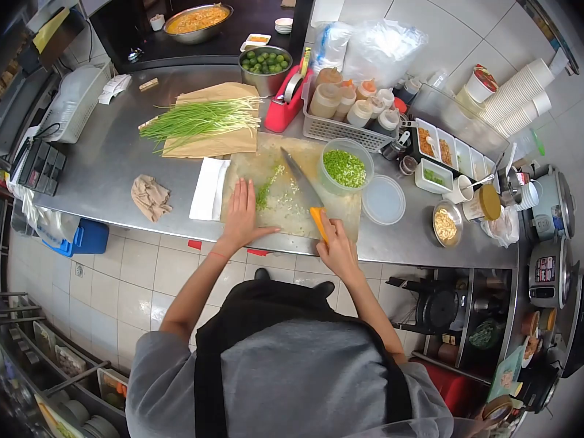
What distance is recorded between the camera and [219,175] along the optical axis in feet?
1.691

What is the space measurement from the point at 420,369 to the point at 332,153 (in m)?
0.529

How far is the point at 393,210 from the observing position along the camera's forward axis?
1.928 ft

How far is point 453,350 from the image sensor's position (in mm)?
1057

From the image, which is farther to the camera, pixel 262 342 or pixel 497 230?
pixel 497 230

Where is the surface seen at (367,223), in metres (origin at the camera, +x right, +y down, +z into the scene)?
(0.198, 0.011, 0.569)

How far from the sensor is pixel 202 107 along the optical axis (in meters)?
0.563

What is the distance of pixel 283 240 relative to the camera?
53.6 cm

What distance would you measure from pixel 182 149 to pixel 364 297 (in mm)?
584

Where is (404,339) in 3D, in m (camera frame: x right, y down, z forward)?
(0.861, 0.920, 1.380)

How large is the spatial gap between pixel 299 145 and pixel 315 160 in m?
0.062

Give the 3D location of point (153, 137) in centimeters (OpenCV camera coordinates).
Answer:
(-41.7, -24.6, 55.1)

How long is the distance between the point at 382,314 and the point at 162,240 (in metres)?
1.393

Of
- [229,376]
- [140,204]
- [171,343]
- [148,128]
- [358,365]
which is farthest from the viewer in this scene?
[148,128]

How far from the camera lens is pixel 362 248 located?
56.1 cm

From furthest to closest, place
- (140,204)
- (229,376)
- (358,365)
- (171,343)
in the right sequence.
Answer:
(140,204) → (171,343) → (358,365) → (229,376)

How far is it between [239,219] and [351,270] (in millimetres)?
260

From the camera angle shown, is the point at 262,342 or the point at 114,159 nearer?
the point at 262,342

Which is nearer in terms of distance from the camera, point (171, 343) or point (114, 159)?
point (171, 343)

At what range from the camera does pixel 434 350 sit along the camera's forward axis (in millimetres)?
1221

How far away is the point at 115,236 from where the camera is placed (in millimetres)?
1269

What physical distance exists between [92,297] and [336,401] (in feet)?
6.609

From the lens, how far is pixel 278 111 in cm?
52.4
